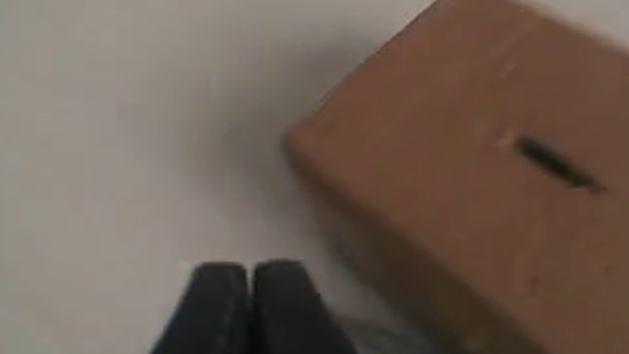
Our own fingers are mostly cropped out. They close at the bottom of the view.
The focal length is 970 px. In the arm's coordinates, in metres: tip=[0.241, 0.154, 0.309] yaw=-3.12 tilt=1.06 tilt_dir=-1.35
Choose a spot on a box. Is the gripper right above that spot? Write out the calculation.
Box: at (598, 223)
Spot straight below the gripper: below the picture
Gap right in the picture ~ 0.064 m
Gap up in the picture ~ 0.135 m
Picture right, in the arm's axes = (cos(yaw), sin(yaw)) = (cos(-3.12), sin(-3.12)) = (-1.000, -0.022)
Picture up, in the arm's axes = (-sin(yaw), cos(yaw)) = (0.022, -1.000)
Move = gap right * picture right + gap up * picture up = 0.064 * (-1.000, -0.022) + 0.135 * (0.022, -1.000) = (-0.061, -0.136) m
New position = tip + move = (0.241, 0.154) + (-0.061, -0.136) = (0.180, 0.018) m
Distance to move = sqrt((-0.061)**2 + (-0.136)**2) = 0.149 m
Lined up (within 0.02 m)? 0.149 >= 0.02, so no
